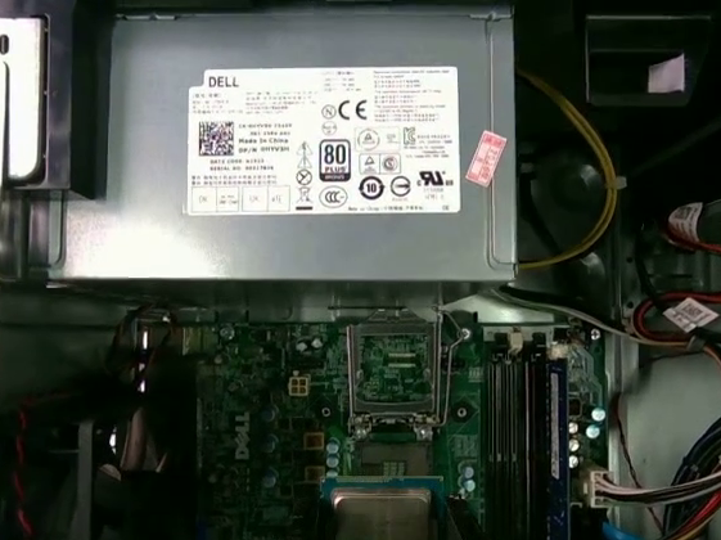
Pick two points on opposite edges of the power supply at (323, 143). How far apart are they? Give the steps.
Real span ~ 11.6 cm
Edge pixels: (110, 142), (515, 144)
Apparent span = sqrt((515 - 110)**2 + (144 - 142)**2) = 405 px
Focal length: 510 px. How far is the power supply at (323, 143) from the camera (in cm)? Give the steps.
Distance = focal length * real span / apparent span = 510 * 11.6 / 405 = 14.6 cm
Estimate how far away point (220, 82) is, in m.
0.146
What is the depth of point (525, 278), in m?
0.294
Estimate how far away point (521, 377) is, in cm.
27.8
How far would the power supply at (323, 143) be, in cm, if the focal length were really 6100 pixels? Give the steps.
Distance = focal length * real span / apparent span = 6100 * 11.6 / 405 = 174.7 cm
